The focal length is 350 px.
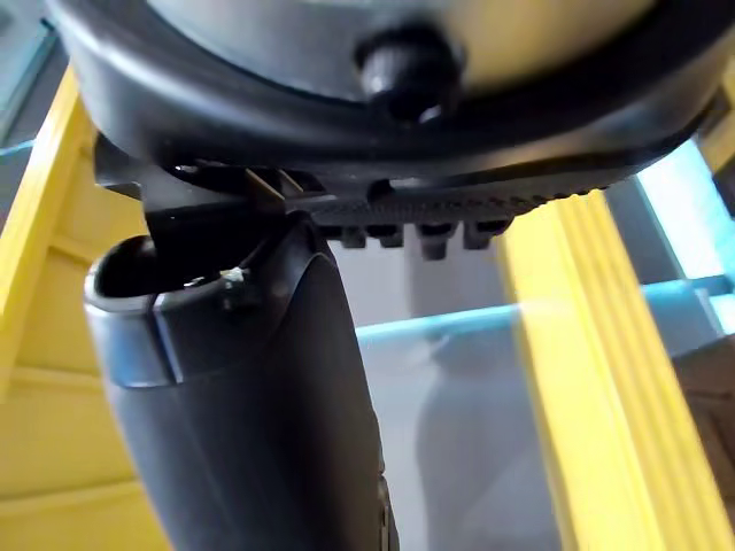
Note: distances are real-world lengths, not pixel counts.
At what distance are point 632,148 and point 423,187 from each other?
38mm

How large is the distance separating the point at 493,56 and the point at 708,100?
0.045m

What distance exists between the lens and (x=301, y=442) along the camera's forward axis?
6.5 centimetres

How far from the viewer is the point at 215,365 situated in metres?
0.057

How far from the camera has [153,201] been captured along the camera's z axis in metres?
0.066

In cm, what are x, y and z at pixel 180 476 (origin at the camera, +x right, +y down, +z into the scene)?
(-3.4, 3.5, 6.2)

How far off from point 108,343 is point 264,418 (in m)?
0.028

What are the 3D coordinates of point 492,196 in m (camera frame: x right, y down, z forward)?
(0.025, -0.018, 0.075)

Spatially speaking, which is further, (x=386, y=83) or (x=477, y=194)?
(x=477, y=194)

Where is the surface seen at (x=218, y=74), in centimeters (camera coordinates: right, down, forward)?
(-2.3, -3.1, 5.1)

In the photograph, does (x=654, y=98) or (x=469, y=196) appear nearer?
(x=654, y=98)

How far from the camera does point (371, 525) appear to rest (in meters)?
0.082

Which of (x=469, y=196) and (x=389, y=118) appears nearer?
(x=389, y=118)

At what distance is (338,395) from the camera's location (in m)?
0.076

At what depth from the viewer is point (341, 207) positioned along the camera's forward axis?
0.257 feet

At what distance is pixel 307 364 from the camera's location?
0.067 m

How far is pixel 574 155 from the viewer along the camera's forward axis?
0.063 meters

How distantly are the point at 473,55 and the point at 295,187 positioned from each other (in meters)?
0.040

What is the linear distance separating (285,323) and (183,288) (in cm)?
1.8

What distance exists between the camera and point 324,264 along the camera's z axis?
0.251ft

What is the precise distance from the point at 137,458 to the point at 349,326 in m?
0.048
